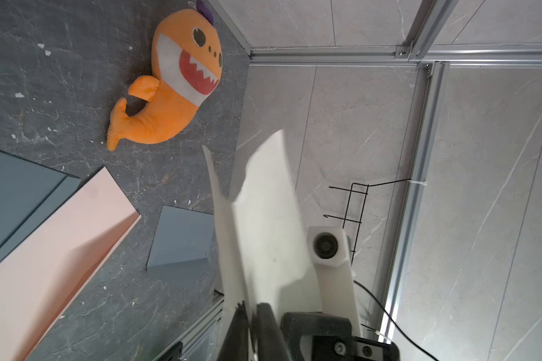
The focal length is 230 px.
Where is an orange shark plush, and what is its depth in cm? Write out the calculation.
Location: (183, 80)
Opposite edges: (140, 143), (210, 12)
Span in pixels = √((210 - 140)² + (143 - 12)²) = 149 px
Actual span ≈ 21.4 cm
Distance = focal length × actual span / span in pixels = 230 × 21.4 / 149 = 33.0 cm
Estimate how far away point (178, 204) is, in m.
0.49
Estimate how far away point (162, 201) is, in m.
0.44
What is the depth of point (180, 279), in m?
0.54
